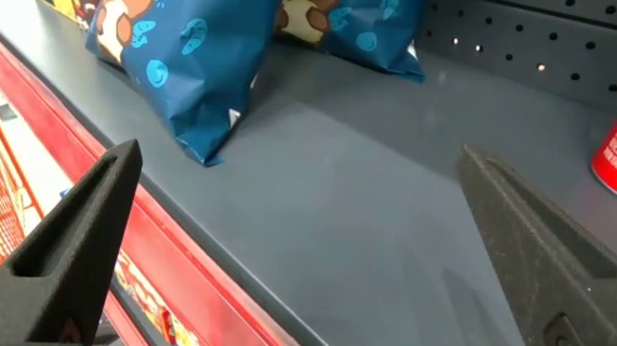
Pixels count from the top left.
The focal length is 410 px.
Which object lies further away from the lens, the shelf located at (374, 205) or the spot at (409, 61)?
the spot at (409, 61)
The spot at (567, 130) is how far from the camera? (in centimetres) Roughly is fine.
about 30 cm
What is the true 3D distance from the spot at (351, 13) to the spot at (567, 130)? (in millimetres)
about 194 mm
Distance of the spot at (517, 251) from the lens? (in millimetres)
about 99 mm
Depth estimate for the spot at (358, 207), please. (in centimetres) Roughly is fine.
about 22 cm
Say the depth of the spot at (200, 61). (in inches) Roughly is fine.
about 10 in
